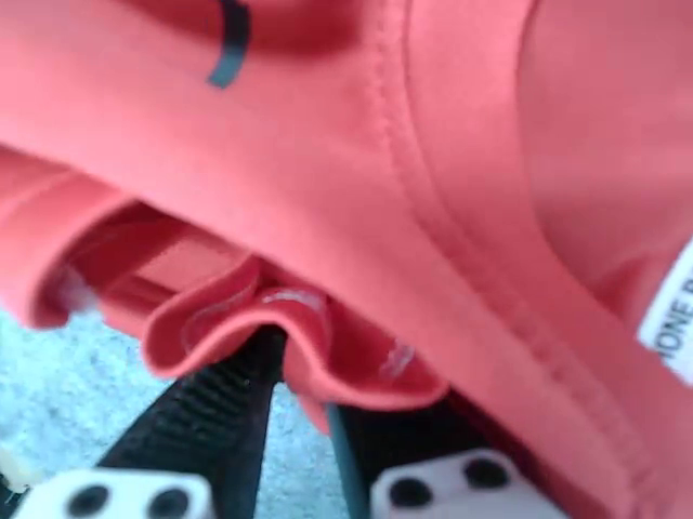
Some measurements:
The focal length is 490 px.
The distance from the camera to the surface at (87, 457) is 15.6 centimeters.
From where the picture was taken, the surface at (55, 437) is about 15.6 centimeters away.
In the real scene, the surface at (68, 435) and the surface at (87, 457) are separated by 0.9 centimeters, point to point.
The distance from the camera to the surface at (48, 460) comes out to 16.2 centimeters.
